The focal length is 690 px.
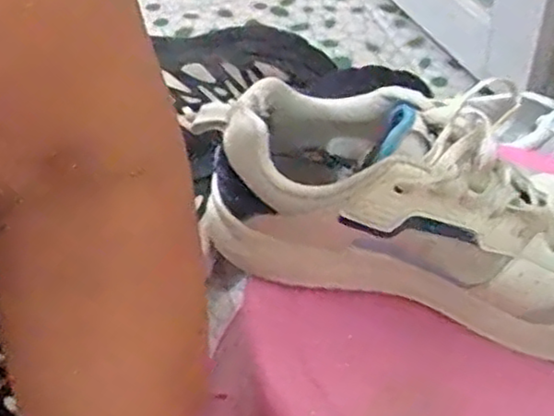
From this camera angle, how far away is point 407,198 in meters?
0.353

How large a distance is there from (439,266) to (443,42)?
60.2cm

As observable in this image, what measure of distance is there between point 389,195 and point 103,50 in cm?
17.9

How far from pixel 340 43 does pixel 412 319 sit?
0.591 m

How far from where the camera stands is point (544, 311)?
1.215ft

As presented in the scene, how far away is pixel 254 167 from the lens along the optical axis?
38.7 centimetres

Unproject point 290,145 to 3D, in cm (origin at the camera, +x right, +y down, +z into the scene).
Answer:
(0.9, -4.2, 46.0)

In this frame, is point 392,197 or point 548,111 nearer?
point 392,197

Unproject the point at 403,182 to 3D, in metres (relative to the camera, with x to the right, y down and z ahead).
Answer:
(0.064, -0.013, 0.350)

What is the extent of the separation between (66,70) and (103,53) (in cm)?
1.3

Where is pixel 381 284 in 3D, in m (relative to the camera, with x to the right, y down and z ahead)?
(0.063, 0.047, 0.417)

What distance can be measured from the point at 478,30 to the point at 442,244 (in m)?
0.550

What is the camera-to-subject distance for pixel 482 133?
38.0 cm

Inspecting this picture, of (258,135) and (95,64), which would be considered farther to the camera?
(258,135)

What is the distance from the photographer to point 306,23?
969 mm

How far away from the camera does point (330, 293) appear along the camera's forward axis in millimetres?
438

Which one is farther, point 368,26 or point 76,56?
point 368,26

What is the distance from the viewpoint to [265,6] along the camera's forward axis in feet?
3.323

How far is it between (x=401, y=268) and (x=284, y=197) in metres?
0.084

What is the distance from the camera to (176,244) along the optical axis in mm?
268

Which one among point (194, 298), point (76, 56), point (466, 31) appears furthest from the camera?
point (466, 31)

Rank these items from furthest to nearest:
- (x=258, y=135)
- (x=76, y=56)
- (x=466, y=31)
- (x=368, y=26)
1. (x=368, y=26)
2. (x=466, y=31)
3. (x=258, y=135)
4. (x=76, y=56)

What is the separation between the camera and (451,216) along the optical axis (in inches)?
14.14
